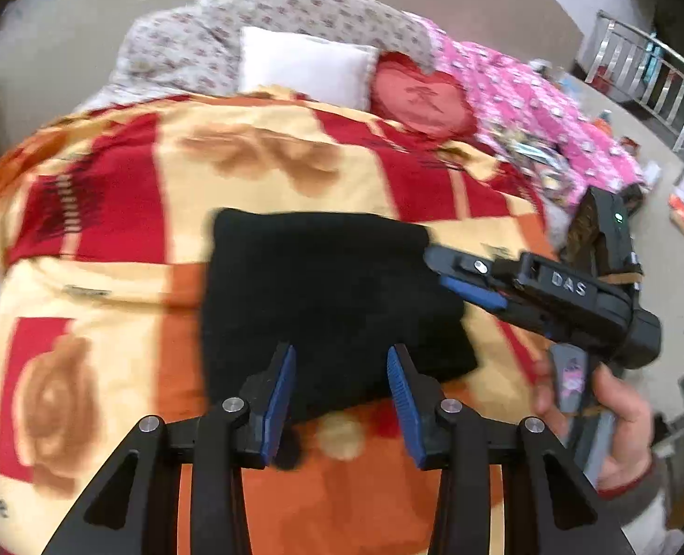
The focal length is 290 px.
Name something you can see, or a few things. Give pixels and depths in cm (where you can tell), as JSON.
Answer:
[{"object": "metal railing", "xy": [646, 72]}, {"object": "red heart cushion", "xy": [418, 100], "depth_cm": 77.3}, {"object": "grey floral quilt", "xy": [274, 20]}, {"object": "black pants", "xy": [324, 296]}, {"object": "white pillow", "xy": [306, 67], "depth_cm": 62.3}, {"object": "pink quilt", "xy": [530, 109], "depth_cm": 83.9}]

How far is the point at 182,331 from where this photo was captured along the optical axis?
0.20 meters

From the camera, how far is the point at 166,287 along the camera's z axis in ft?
0.70

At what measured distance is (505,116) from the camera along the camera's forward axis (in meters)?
0.94

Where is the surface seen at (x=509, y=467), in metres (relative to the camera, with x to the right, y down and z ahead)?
(0.050, 0.056, 0.060)

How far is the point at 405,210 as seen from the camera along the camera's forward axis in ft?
1.12

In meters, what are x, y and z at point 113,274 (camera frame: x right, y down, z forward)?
(-0.210, -0.004, 0.203)

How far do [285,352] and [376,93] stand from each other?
3.028 ft

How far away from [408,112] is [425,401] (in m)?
0.92

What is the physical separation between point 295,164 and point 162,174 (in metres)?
0.15

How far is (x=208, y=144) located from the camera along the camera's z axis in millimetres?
261

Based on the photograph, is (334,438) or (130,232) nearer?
(334,438)

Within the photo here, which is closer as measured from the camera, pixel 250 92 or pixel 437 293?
pixel 437 293

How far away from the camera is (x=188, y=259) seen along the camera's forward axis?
24.0cm

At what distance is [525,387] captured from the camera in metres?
0.24

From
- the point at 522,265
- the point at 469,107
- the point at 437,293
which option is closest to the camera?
the point at 522,265

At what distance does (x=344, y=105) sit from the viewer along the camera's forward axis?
0.70 meters

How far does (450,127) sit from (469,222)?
0.60 m
